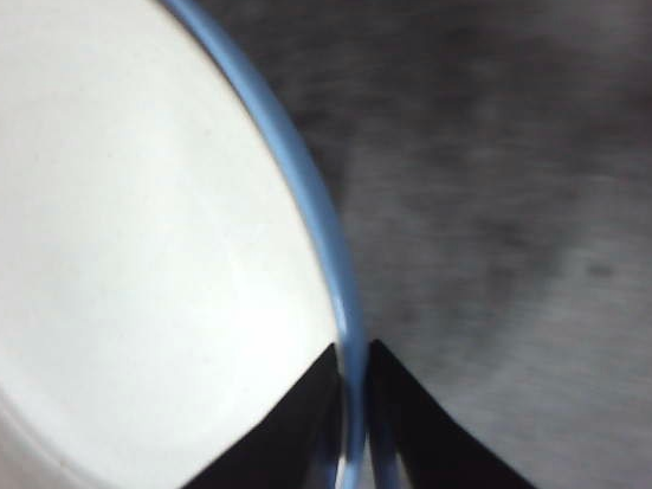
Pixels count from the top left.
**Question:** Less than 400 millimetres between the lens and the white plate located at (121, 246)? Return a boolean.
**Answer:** true

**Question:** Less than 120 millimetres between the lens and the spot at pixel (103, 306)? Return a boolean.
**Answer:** false

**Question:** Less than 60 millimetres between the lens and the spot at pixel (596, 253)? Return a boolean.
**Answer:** false

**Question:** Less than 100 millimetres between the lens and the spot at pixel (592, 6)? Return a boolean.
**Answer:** false

